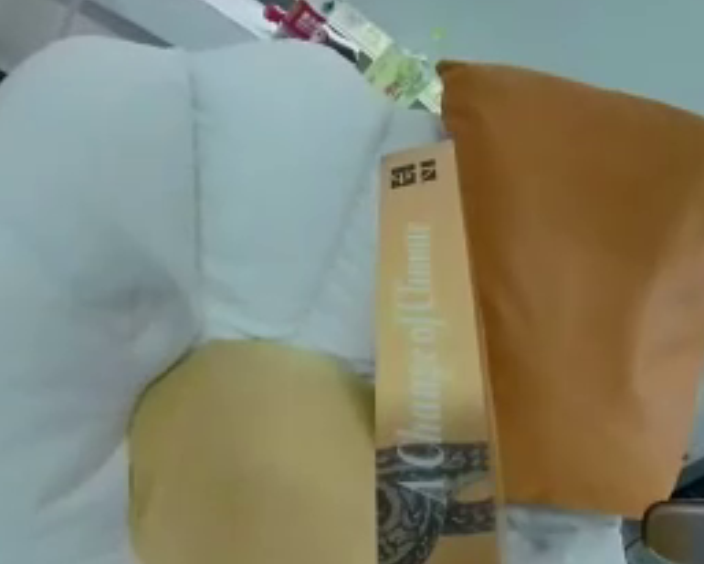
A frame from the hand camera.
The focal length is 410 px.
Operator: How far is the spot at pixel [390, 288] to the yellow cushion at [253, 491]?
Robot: 25.3 centimetres
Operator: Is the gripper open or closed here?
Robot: Can't tell from this view
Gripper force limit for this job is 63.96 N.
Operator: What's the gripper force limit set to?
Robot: 63.96 N
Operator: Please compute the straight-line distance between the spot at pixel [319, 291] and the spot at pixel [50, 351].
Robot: 30.9 centimetres
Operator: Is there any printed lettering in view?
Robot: Yes, there's lettering on the book.
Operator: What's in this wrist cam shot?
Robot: A book stands between a puffy white and tan cushion and an orange-brown cushion-like object, with some small colourful packages behind.
